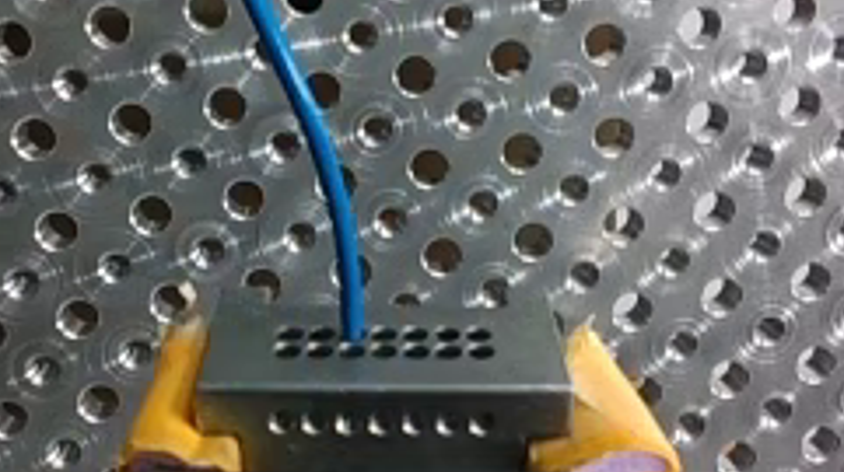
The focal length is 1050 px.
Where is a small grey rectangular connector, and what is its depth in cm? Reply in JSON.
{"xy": [429, 400], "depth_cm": 12.2}
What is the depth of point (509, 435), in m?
0.123
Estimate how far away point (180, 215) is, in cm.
22.4
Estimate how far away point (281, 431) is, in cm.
12.4
